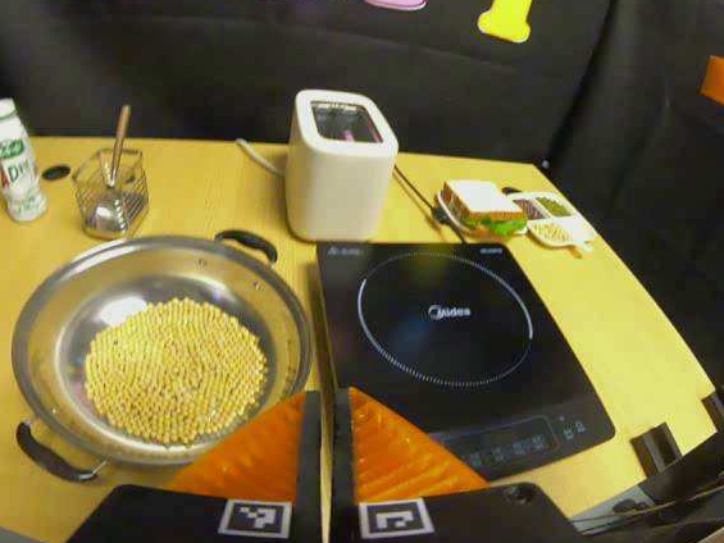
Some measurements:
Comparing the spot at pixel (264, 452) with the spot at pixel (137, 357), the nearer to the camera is the spot at pixel (264, 452).
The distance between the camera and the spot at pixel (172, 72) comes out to 649 mm.
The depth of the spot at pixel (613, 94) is 765 mm.
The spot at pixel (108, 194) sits 446 mm from the camera.
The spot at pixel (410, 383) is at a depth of 325 mm.
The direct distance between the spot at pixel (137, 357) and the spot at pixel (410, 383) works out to 254 mm.
